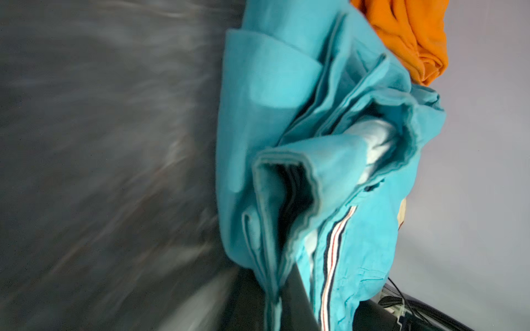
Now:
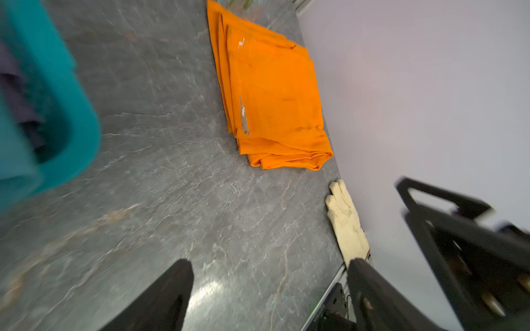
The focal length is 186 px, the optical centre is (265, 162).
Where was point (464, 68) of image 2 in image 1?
out of view
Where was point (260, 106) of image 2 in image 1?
out of view
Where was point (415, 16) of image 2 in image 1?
out of view
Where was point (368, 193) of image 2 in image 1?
[439, 152]
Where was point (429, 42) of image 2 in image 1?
out of view
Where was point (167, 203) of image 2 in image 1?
out of view
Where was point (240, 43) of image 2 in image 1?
out of view
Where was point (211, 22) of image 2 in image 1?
out of view
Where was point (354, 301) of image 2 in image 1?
on the gripper
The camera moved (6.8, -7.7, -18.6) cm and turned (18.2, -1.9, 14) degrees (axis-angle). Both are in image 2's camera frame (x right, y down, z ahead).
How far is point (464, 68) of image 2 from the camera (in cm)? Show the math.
Same point in image 1: out of view, so can't triangulate
Depth ≈ 38.3 cm
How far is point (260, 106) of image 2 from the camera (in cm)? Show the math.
Same point in image 1: out of view, so can't triangulate
Depth ≈ 34.8 cm
